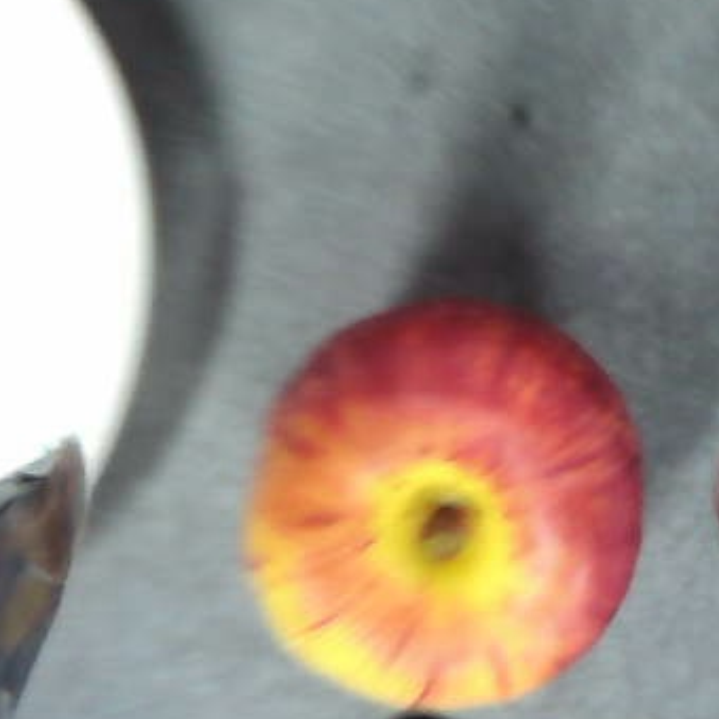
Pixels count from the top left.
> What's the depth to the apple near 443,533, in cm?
15.4
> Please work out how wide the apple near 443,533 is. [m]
0.064
